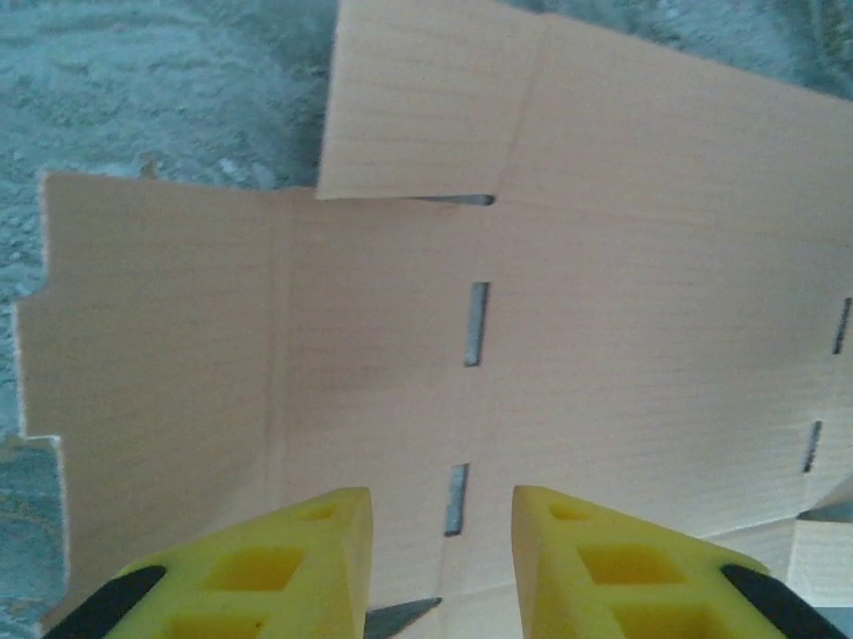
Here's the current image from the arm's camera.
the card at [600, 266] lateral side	right
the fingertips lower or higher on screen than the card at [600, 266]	lower
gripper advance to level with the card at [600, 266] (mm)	59
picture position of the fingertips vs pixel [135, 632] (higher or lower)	higher
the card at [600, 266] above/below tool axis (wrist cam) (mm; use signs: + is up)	+26
